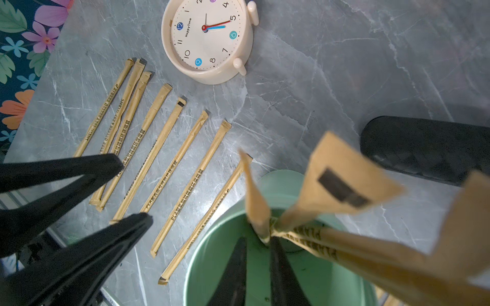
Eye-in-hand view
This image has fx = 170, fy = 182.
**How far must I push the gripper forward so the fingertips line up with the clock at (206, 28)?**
About 21.0 cm.

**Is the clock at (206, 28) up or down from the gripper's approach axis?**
Up.

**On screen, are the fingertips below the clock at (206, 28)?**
Yes.

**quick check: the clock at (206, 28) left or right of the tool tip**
Left.

